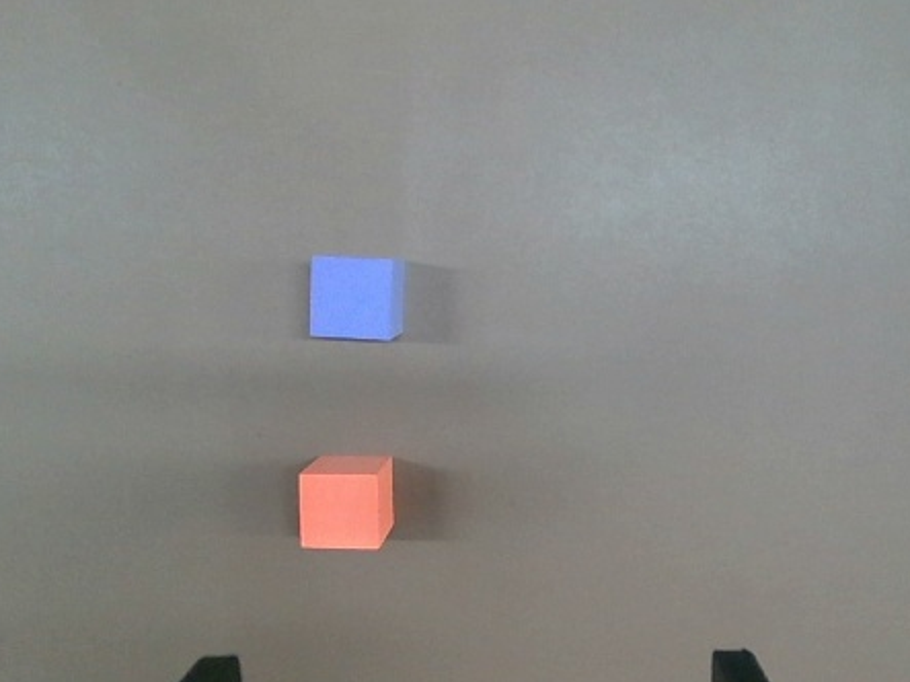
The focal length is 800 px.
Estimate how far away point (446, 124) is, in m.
0.631
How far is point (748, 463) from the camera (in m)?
0.668
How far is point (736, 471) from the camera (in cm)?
66.9
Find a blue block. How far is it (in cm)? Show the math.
Pixel: (354, 290)
Endpoints: (311, 298), (403, 298)
Size in the image = 403 - 311 = 92 px
True size ≈ 6.9 cm
Depth = focal length * true size / size in the image = 800 * 6.9 / 92 = 60.0 cm
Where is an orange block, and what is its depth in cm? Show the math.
Pixel: (346, 491)
Endpoints: (300, 503), (391, 503)
Size in the image = 391 - 300 = 91 px
True size ≈ 7.0 cm
Depth = focal length * true size / size in the image = 800 * 7.0 / 91 = 61.5 cm
